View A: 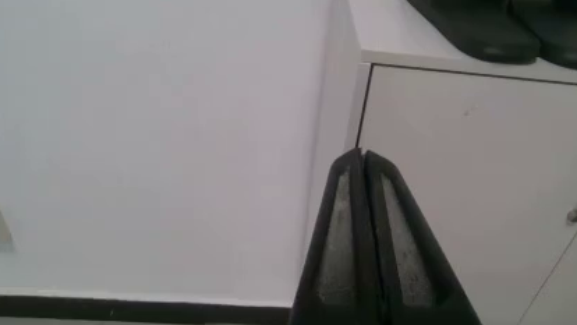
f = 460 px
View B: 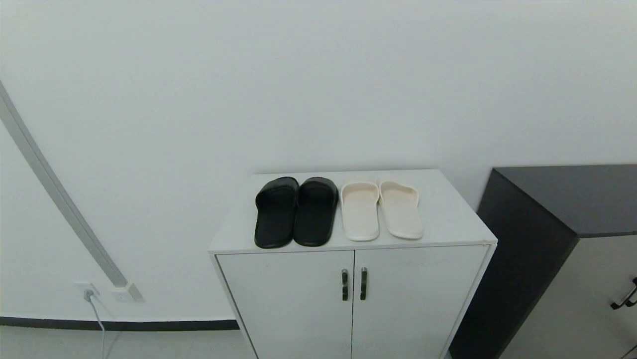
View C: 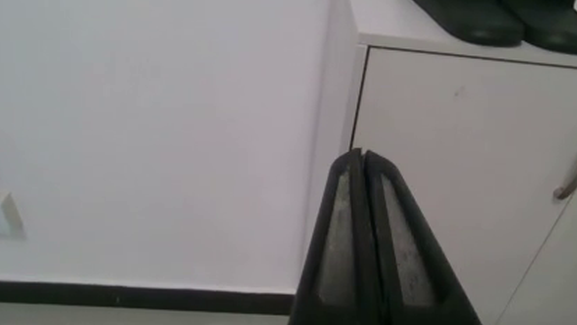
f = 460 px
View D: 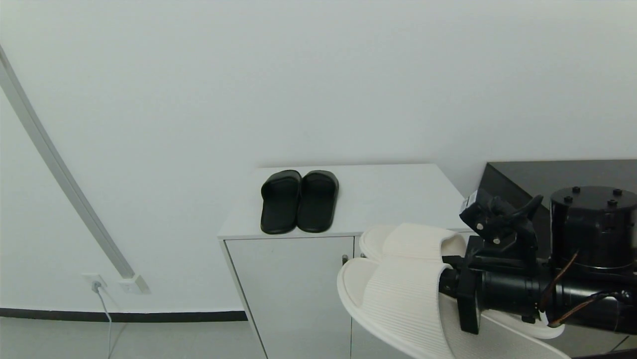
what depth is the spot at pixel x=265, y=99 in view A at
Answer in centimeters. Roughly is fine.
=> 74 centimetres
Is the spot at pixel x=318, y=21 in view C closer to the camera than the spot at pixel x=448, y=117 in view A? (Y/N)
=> N
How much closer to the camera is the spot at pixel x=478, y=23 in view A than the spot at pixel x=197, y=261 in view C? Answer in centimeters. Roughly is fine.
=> 61 centimetres
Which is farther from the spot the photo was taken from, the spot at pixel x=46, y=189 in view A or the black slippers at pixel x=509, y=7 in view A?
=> The spot at pixel x=46, y=189 in view A
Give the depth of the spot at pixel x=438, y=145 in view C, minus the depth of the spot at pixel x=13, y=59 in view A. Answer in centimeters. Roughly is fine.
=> -25 centimetres
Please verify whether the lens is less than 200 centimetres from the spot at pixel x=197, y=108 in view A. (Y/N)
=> Y
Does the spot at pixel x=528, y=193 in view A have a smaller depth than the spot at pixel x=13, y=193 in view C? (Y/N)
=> Y
